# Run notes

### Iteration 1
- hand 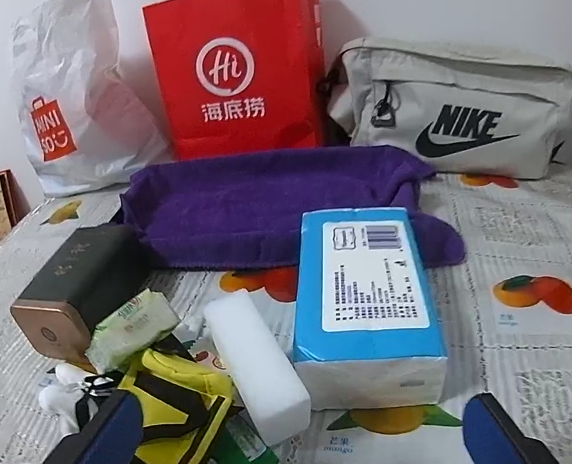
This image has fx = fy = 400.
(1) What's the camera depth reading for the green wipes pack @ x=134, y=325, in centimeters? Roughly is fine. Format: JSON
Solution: {"answer_cm": 22}
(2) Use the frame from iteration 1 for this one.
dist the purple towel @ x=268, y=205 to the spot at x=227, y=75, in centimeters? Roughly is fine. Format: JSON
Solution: {"answer_cm": 21}

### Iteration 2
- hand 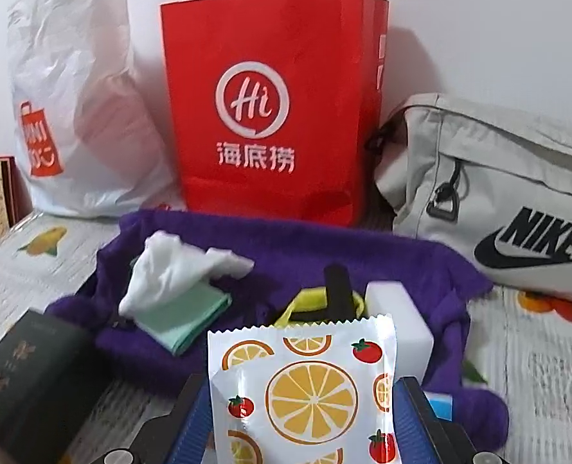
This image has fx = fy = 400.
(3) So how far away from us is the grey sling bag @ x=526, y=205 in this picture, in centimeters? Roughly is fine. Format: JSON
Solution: {"answer_cm": 33}
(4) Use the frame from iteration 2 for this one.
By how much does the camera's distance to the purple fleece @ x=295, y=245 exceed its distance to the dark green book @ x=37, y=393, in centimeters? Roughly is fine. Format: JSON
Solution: {"answer_cm": 21}
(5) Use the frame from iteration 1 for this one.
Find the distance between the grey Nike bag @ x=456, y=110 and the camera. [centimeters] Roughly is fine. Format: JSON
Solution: {"answer_cm": 46}
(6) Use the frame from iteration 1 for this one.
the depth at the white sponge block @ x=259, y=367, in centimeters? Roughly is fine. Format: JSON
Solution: {"answer_cm": 19}
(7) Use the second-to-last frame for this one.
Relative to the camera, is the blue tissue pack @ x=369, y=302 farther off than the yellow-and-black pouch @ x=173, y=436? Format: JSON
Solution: {"answer": true}
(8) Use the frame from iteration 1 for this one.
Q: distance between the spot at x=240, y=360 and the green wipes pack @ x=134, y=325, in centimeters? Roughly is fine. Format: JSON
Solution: {"answer_cm": 7}
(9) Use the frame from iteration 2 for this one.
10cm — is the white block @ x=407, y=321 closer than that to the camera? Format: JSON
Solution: {"answer": false}
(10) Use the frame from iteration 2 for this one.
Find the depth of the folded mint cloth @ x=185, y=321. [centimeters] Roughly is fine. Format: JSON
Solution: {"answer_cm": 32}
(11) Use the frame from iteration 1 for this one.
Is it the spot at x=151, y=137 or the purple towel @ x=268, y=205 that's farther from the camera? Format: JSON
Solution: {"answer": "spot at x=151, y=137"}
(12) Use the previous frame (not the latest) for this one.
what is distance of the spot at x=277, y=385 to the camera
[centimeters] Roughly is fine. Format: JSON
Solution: {"answer_cm": 19}
